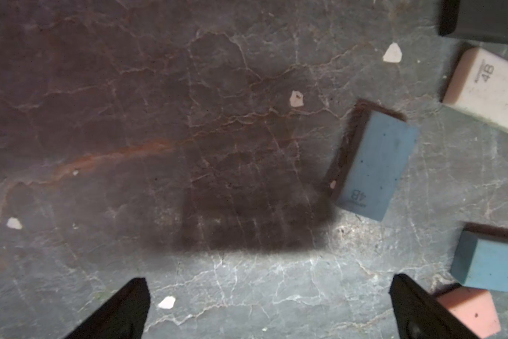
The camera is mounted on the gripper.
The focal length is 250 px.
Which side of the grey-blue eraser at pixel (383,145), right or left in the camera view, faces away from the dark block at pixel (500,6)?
Left.
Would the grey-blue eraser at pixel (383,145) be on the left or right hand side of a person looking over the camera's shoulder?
Right.
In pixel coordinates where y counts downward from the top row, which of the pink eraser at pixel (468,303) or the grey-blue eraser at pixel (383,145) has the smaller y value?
The grey-blue eraser.
